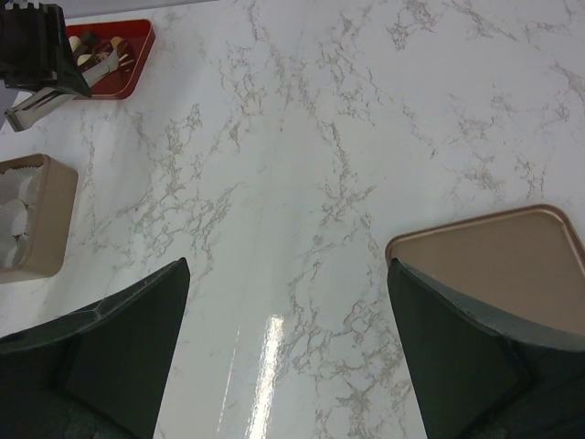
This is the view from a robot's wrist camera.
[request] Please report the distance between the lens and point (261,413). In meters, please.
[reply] About 0.388 meters from the camera.
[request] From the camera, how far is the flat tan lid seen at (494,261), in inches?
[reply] 14.6 inches or so.
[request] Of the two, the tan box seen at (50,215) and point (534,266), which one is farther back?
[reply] The tan box seen at (50,215).
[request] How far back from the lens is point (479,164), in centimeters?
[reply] Roughly 41.1 centimeters from the viewpoint.
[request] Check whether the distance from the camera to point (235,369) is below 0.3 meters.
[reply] No.
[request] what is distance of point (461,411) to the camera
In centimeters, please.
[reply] That's 8.7 centimeters.
